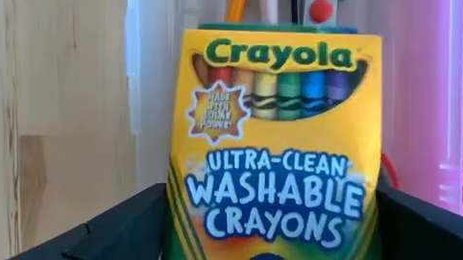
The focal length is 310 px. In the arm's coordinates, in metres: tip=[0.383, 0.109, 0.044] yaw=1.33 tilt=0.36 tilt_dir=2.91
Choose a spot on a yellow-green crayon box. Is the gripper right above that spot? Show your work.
Yellow-green crayon box: pixel (271, 249)
Going straight down, the gripper lands at: (269, 194)
Error right in the picture ≈ -0.001 m
Error up in the picture ≈ -0.012 m
Picture right, in the arm's axes = (cos(yaw), sin(yaw)) = (cos(1.33), sin(1.33)) = (0.238, 0.971)
Picture up, in the arm's axes = (-sin(yaw), cos(yaw)) = (-0.971, 0.238)
Move = error right × picture right + error up × picture up = -0.001 × (0.238, 0.971) + (-0.012) × (-0.971, 0.238) = (0.011, -0.004) m
Goal = tip + move = (0.383, 0.109) + (0.011, -0.004) = (0.394, 0.105) m
Distance to move = √(0.011² + (-0.004)²) = 0.012 m
Lined up (within 0.02 m)? 0.012 < 0.02, so yes
